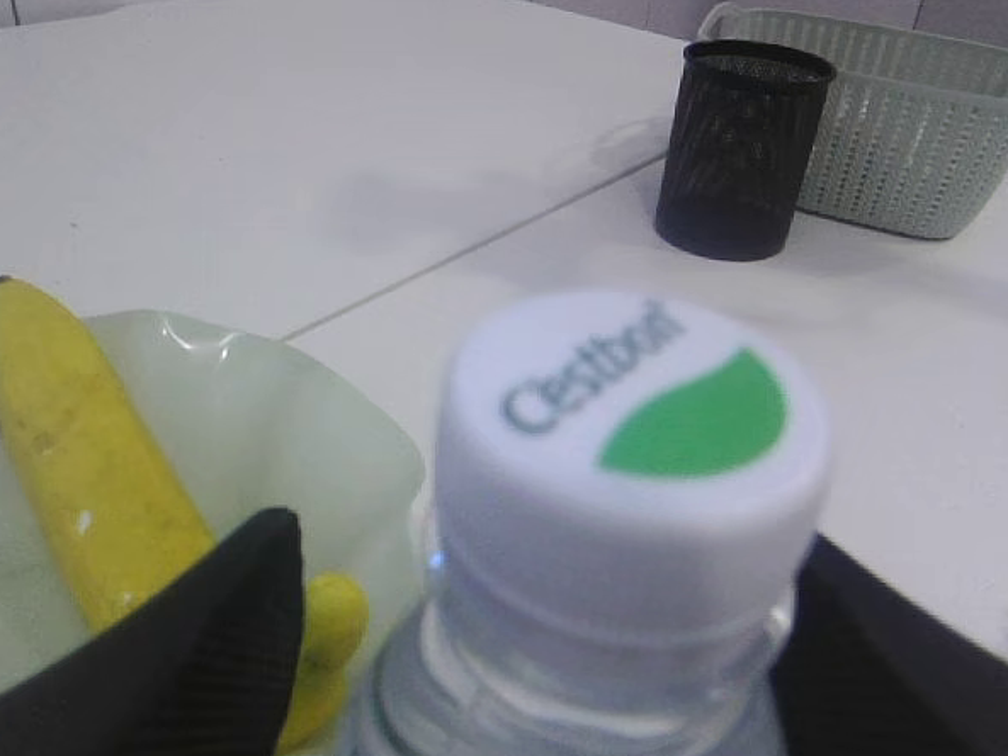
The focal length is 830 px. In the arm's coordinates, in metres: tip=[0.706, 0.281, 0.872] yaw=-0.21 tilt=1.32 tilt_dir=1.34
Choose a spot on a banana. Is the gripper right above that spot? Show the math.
Banana: at (121, 522)
Going straight down, the gripper lands: below the image
Error right in the image ≈ -0.105 m
Error up in the image ≈ 0.085 m
Image right, in the arm's axes = (cos(yaw), sin(yaw)) = (cos(-0.21), sin(-0.21)) = (0.978, -0.208)
Image up, in the arm's axes = (-sin(yaw), cos(yaw)) = (0.208, 0.978)
Move = error right × image right + error up × image up = -0.105 × (0.978, -0.208) + 0.085 × (0.208, 0.978) = (-0.085, 0.105) m
Target = tip + move = (0.706, 0.281) + (-0.085, 0.105) = (0.621, 0.386) m
Length of the move = √((-0.085)² + 0.105²) = 0.135 m
Lined up (within 0.02 m)? 0.135 ≥ 0.02, so no
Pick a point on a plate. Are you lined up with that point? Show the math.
Plate: at (257, 425)
Going straight down, the gripper lands: below the image
Error right in the image ≈ -0.082 m
Error up in the image ≈ 0.141 m
Image right, in the arm's axes = (cos(yaw), sin(yaw)) = (cos(-0.21), sin(-0.21)) = (0.978, -0.208)
Image up, in the arm's axes = (-sin(yaw), cos(yaw)) = (0.208, 0.978)
Move = error right × image right + error up × image up = -0.082 × (0.978, -0.208) + 0.141 × (0.208, 0.978) = (-0.051, 0.155) m
Target = tip + move = (0.706, 0.281) + (-0.051, 0.155) = (0.655, 0.436) m
Length of the move = √((-0.051)² + 0.155²) = 0.163 m
Lined up (within 0.02 m)? 0.163 ≥ 0.02, so no
